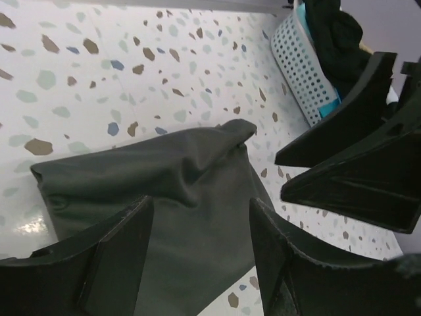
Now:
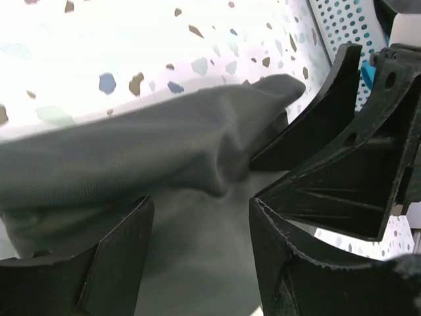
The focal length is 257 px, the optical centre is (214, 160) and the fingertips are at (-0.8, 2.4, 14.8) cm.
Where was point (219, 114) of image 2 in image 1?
[182, 146]
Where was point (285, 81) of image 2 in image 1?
[239, 124]
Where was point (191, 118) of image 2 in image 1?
[164, 149]
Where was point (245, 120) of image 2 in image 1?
[203, 150]
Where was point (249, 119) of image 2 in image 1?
[208, 149]
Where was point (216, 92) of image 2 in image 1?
[186, 131]
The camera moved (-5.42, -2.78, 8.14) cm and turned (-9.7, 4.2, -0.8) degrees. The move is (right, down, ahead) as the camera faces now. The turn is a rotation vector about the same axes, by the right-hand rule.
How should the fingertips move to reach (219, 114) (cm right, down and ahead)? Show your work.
Same point in image 1: (182, 146)
Lens distortion: small
Without the rotation = (182, 146) rotated by (9.7, -4.2, 0.8) degrees = (162, 100)
Parallax in x = 162 - 219 = -57 px
Pixels from centre = 162 - 214 = -52 px
Depth = (focal length * move right - pixels from centre * move ahead) / parallax = (257 * (-5.42) - (-52) * 8.14) / (-57) = (-1392.94 - (-423.28)) / (-57) = -969.66 / (-57) = 17.0 cm
Right of the camera = (x - centre x) * depth / focal length = (219 - 214) * 17.0 / 257 = 0.3 cm
Down from the camera = (y - centre y) * depth / focal length = (114 - 160) * 17.0 / 257 = -3.0 cm
From the fingertips = (right, down, depth) - fingertips = (0.3, -3.0, 17.0) - (-0.8, 2.4, 14.8) = (1.1, -5.4, 2.2) cm
If I closed now, would that point be between the fingertips? no
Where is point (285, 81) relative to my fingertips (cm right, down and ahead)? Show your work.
Same point in image 1: (239, 124)
Lens distortion: small
Without the rotation = (239, 124) rotated by (9.7, -4.2, 0.8) degrees = (221, 79)
Parallax in x = 221 - 285 = -64 px
Pixels from centre = 221 - 214 = 7 px
Depth = (focal length * move right - pixels from centre * move ahead) / parallax = (257 * (-5.42) - 7 * 8.14) / (-64) = (-1392.94 - 56.98) / (-64) = -1449.92 / (-64) = 22.7 cm
Right of the camera = (x - centre x) * depth / focal length = (285 - 214) * 22.7 / 257 = 6.3 cm
Down from the camera = (y - centre y) * depth / focal length = (81 - 160) * 22.7 / 257 = -7.0 cm
From the fingertips = (right, down, depth) - fingertips = (6.3, -7.0, 22.7) - (-0.8, 2.4, 14.8) = (7.1, -9.4, 7.9) cm
If I closed now, would that point be between the fingertips? no
